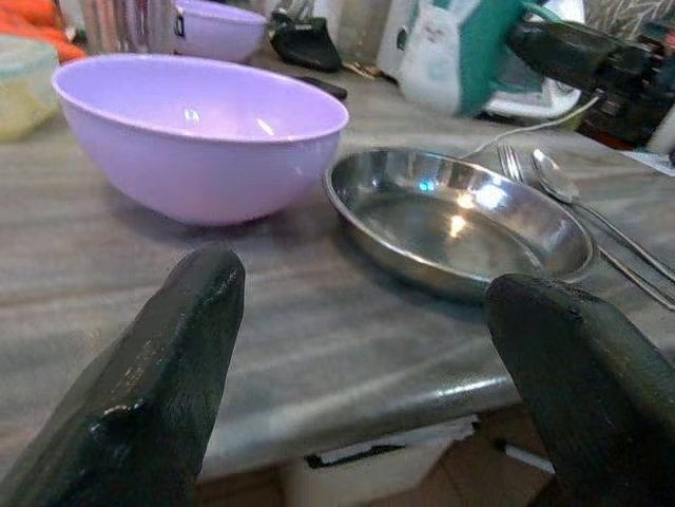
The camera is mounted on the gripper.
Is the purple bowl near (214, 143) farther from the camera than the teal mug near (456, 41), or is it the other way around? the teal mug
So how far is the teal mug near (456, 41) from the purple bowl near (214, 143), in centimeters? approx. 19.0 cm
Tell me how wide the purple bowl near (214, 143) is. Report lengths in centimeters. approx. 11.9 cm
